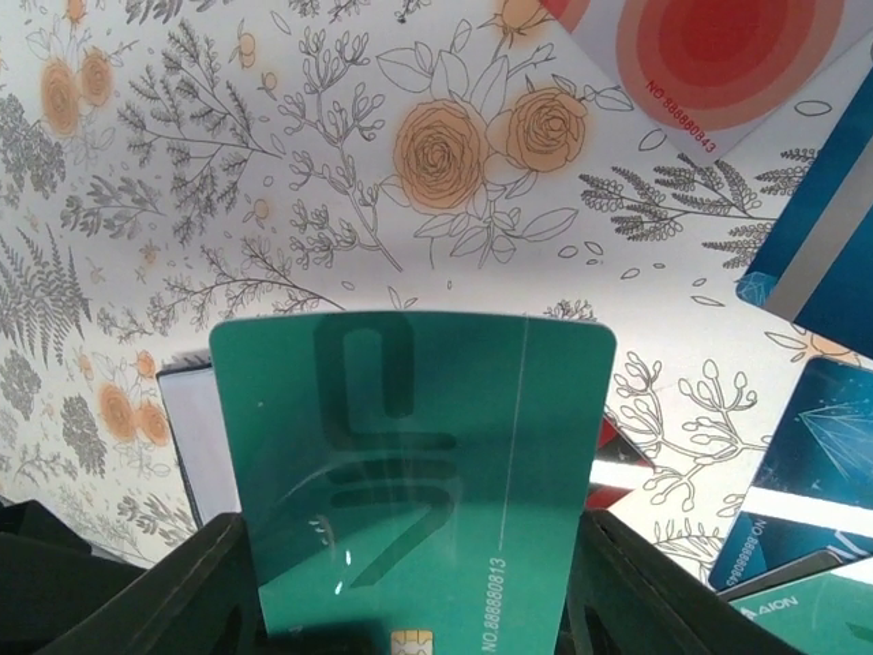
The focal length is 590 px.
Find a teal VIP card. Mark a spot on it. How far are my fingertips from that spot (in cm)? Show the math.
Where the fingertips would meet: at (419, 541), depth ~ 9.5 cm
Teal VIP card: at (415, 416), depth ~ 8.3 cm
Forward = object depth - fingertip depth = 8.3 - 9.5 = -1.2 cm
Right of the fingertips ~ -0.1 cm
Down from the fingertips ~ -2.2 cm
Distance = sqrt(forward**2 + right**2 + down**2) = sqrt((-1.2)**2 + (-0.1)**2 + (-2.2)**2) = 2.5 cm
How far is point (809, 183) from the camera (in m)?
0.15
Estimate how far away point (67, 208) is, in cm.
36.1
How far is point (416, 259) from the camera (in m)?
0.23
